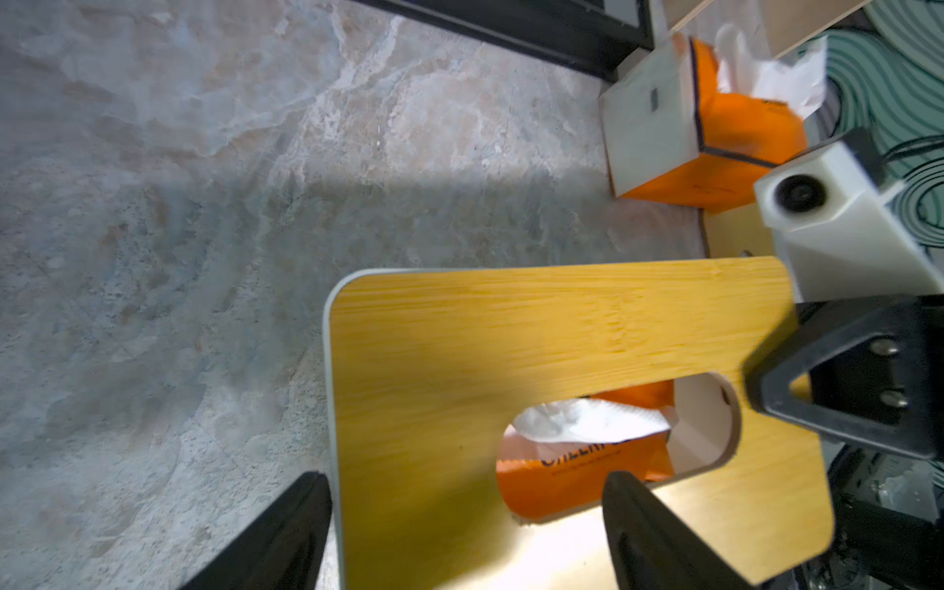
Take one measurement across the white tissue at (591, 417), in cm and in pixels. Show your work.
Actual size ≈ 1.8 cm
Edges: (591, 398), (591, 442)
Apparent size = 442 - 398 = 44 px
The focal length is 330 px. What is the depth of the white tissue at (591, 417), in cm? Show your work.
Depth = focal length * actual size / apparent size = 330 * 1.8 / 44 = 13.5 cm
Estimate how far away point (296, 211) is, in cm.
18.0
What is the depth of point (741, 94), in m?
0.23
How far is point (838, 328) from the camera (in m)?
0.15
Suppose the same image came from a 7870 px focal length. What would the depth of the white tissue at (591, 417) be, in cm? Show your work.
Depth = focal length * actual size / apparent size = 7870 * 1.8 / 44 = 322.0 cm
